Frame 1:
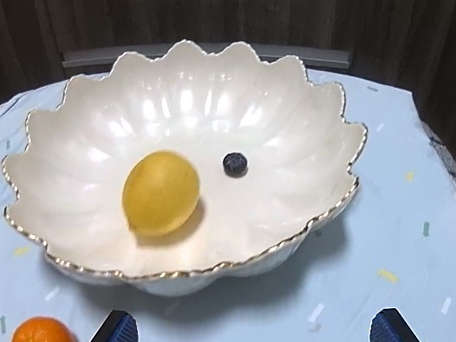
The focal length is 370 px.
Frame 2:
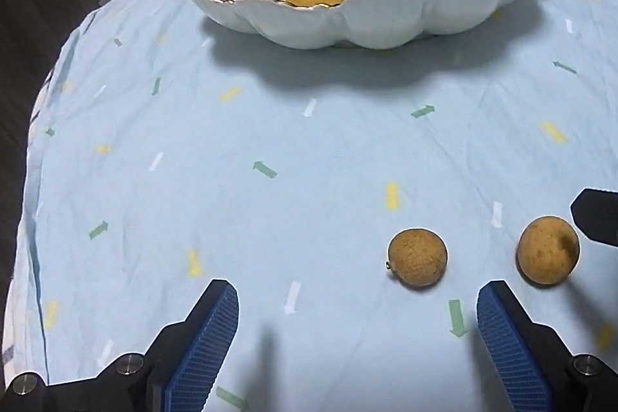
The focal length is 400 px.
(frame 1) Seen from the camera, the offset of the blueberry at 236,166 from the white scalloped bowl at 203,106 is 1.4 inches right, 2.7 inches down and 2.1 inches back.
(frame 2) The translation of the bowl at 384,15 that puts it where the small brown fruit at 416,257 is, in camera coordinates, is 0.3 inches right, 4.2 inches down and 1.4 inches back.
